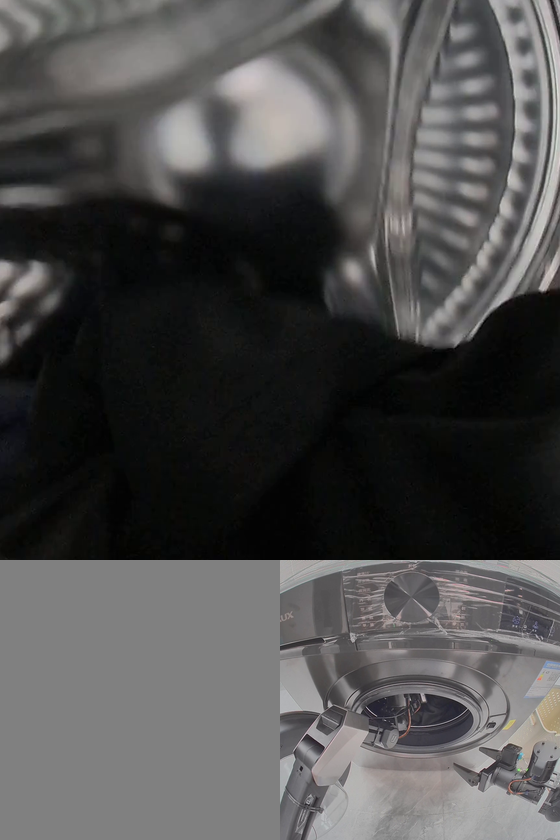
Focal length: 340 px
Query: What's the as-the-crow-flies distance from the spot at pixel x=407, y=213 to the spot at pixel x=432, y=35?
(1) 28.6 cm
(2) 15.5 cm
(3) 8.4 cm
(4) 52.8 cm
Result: (3) 8.4 cm
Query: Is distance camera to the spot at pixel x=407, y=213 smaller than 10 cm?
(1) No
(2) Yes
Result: (1) No
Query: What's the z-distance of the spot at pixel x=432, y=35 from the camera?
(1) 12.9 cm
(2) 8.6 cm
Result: (1) 12.9 cm
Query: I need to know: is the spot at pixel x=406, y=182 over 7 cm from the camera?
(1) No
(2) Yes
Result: (2) Yes
